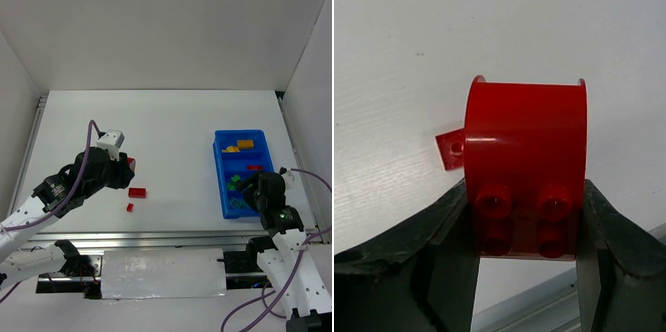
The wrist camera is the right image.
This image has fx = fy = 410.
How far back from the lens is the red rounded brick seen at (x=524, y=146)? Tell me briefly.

The camera sees the red rounded brick seen at (x=524, y=146) at a depth of 105 mm.

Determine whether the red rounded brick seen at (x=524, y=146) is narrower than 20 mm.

nope

